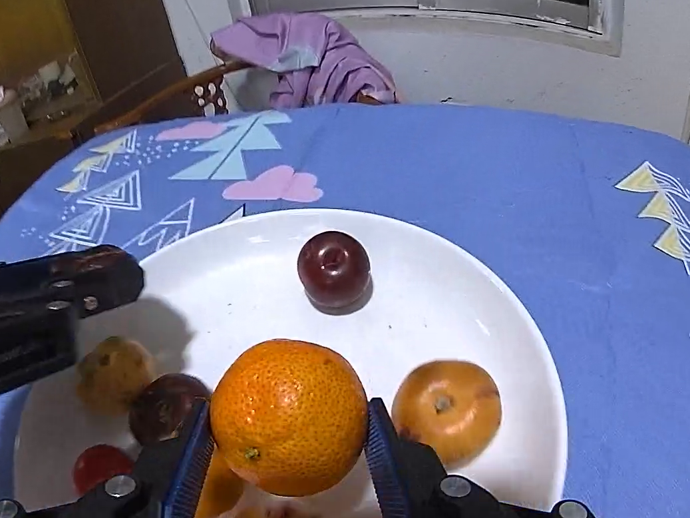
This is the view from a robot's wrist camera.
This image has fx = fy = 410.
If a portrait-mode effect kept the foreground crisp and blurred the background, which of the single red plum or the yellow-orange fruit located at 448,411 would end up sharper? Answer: the yellow-orange fruit
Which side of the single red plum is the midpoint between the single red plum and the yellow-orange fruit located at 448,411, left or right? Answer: right
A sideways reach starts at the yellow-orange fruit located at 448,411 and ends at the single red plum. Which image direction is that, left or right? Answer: left
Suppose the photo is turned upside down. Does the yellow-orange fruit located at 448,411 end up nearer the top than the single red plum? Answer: yes
